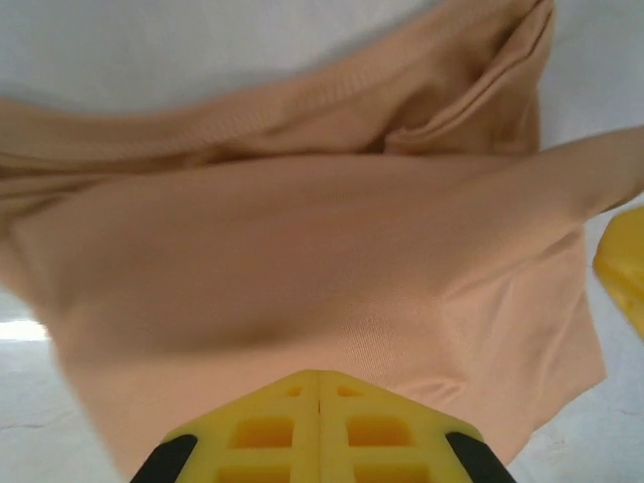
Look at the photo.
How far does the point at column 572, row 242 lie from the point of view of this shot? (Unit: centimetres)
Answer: About 19.9 centimetres
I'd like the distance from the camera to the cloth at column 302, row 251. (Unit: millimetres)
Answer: About 137 millimetres
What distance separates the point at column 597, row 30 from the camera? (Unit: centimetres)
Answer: About 17.9 centimetres
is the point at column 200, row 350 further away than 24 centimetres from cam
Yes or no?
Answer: No
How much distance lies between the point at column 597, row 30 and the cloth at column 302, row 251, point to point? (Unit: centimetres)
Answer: About 17.1 centimetres
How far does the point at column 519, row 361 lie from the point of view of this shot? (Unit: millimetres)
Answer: About 220 millimetres
